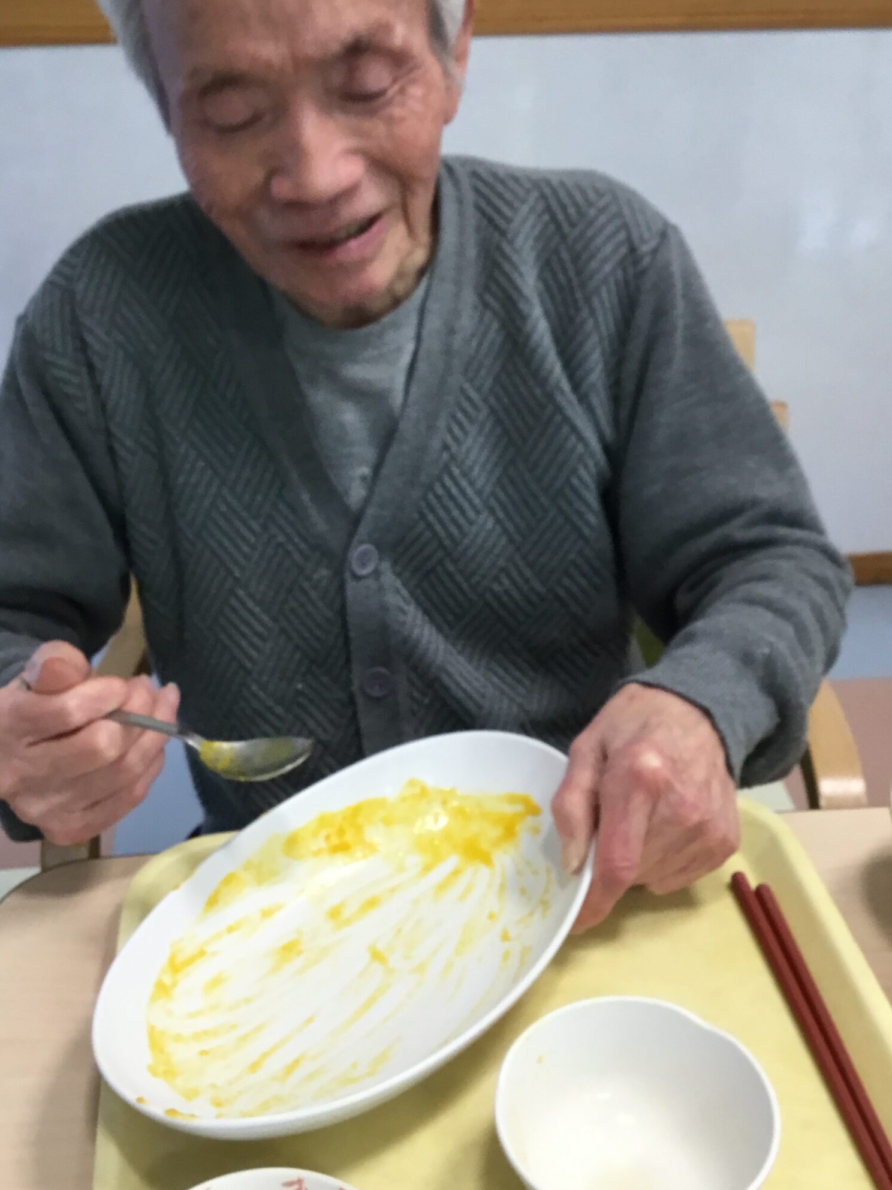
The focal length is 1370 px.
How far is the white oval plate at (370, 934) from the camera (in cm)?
63.7
